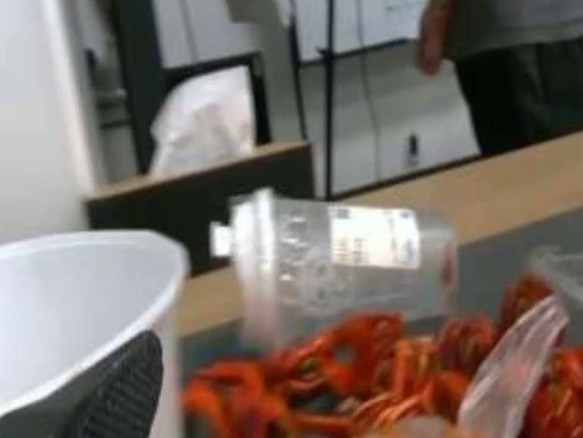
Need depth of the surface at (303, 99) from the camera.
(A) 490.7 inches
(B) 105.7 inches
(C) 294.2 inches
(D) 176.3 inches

B

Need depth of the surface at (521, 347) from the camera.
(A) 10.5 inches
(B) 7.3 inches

A

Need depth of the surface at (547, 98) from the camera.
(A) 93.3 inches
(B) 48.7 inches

B

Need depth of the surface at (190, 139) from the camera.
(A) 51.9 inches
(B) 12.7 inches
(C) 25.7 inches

C

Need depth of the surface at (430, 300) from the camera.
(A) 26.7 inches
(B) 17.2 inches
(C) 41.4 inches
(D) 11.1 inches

B

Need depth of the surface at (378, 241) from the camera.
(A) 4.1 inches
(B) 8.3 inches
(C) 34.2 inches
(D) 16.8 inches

D

